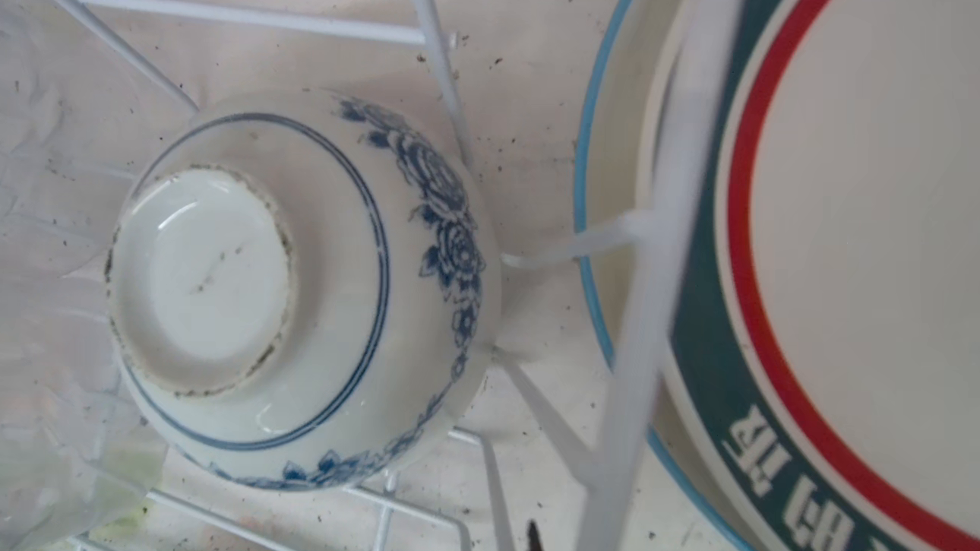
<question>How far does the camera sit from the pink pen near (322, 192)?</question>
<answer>Can't see any pink pen</answer>
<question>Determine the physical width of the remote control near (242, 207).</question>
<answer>Remote control not visible</answer>
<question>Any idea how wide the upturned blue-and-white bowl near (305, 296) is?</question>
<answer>93mm</answer>
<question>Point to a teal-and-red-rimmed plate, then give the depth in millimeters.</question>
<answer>(968, 203), 118mm</answer>
